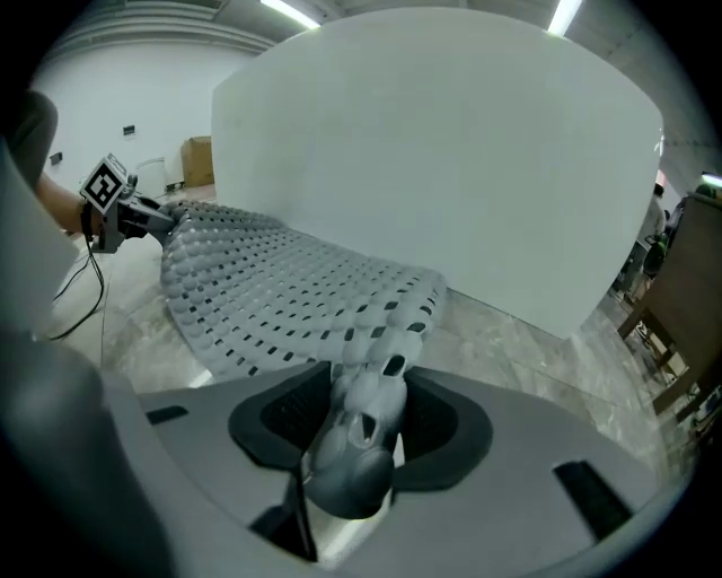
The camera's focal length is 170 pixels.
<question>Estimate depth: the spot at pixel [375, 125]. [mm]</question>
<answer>Estimated at 256mm.</answer>
